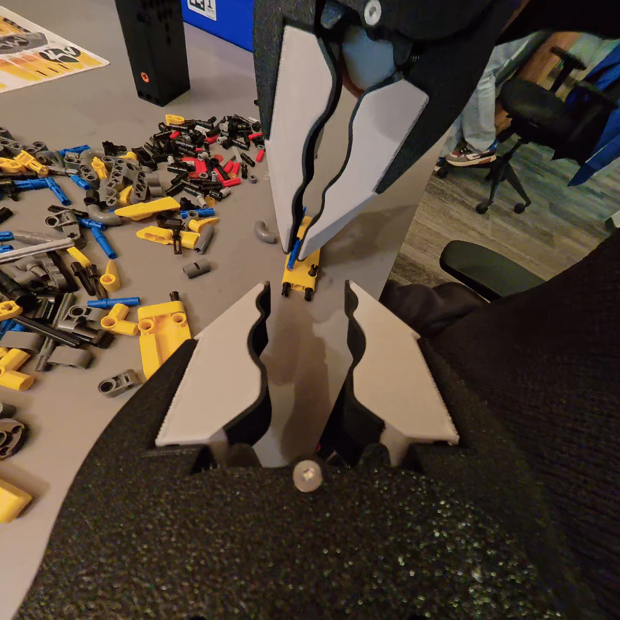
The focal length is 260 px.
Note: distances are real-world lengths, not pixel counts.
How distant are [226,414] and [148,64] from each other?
31.7cm

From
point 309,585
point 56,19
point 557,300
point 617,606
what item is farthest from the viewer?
point 56,19

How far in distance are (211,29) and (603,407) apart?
577 millimetres

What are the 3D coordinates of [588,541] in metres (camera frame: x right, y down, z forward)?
(0.109, 0.090, 0.102)

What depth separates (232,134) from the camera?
25.8cm

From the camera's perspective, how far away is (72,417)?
11.9 cm

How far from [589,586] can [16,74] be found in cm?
49.0

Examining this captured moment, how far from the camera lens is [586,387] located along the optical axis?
123 millimetres

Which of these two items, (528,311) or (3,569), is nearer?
(3,569)

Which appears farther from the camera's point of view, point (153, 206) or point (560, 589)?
point (153, 206)

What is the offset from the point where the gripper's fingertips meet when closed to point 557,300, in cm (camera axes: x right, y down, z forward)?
(15.3, 0.9, 0.8)

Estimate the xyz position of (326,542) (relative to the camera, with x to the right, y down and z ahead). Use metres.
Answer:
(0.003, 0.039, 0.043)

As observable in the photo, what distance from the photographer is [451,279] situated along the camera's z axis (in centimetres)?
134.2

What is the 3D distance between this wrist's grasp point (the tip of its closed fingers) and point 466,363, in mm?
131

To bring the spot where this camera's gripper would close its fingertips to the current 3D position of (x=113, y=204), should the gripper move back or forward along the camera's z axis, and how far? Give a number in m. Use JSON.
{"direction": "forward", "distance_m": 0.019}

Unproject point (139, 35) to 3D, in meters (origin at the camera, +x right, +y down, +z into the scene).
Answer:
(-0.141, -0.226, 0.214)

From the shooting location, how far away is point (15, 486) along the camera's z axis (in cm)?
10.4

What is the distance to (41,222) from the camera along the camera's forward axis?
0.163m

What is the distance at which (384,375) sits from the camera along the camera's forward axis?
79 mm

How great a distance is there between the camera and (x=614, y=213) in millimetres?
2328

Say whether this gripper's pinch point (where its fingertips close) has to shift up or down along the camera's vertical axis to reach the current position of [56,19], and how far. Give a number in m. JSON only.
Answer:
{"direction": "up", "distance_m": 0.307}

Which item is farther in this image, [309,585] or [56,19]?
[56,19]

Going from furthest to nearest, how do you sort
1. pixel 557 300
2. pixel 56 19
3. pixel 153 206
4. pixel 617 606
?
pixel 56 19, pixel 153 206, pixel 557 300, pixel 617 606

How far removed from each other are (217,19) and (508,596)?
0.567m

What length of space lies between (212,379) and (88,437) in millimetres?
89

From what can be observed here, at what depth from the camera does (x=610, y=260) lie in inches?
5.54

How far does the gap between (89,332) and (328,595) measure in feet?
0.496
